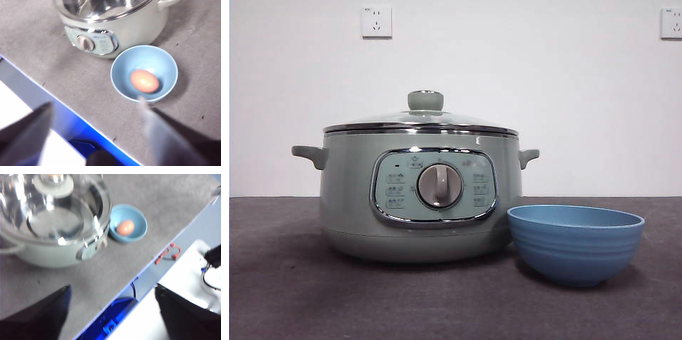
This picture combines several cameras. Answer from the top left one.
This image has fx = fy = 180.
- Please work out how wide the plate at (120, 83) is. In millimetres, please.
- approximately 122 millimetres
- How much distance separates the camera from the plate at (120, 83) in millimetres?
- approximately 361 millimetres
